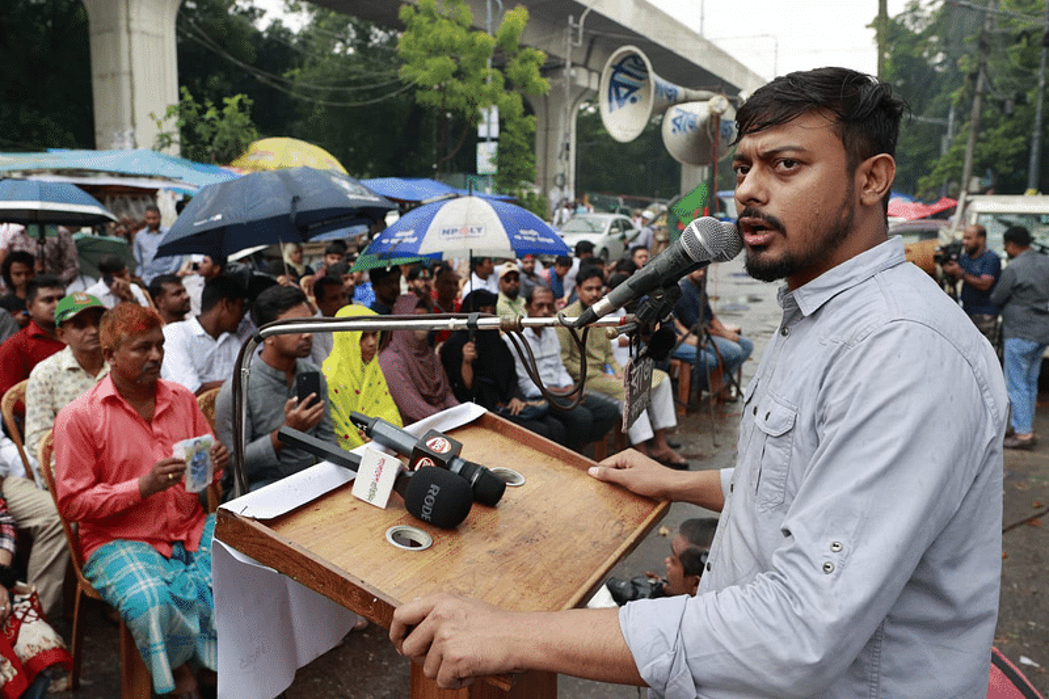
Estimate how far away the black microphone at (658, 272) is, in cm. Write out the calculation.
Opposite edges: (563, 322), (742, 241)
Actual size across the line of sight ≈ 37.7 cm
Apparent size = √((742 − 563)² + (322 − 241)²) = 196 px
Focal length ≈ 770 px
Distance = focal length × actual size / apparent size = 770 × 37.7 / 196 = 148.1 cm
